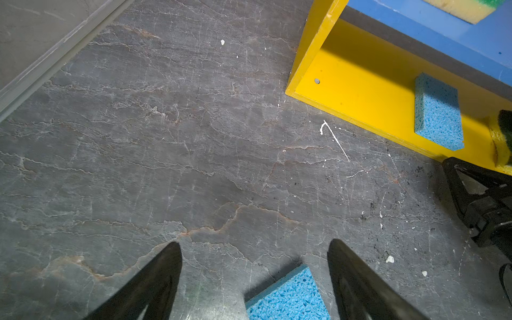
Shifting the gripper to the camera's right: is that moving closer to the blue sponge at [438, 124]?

Yes.

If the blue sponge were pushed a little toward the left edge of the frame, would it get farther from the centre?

No.

